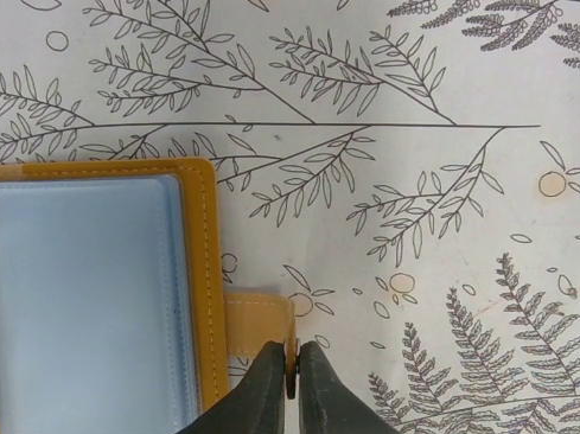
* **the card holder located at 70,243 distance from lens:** 0.152 m.
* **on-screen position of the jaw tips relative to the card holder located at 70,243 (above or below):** Below.
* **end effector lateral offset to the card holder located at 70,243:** Left: 0.066 m.
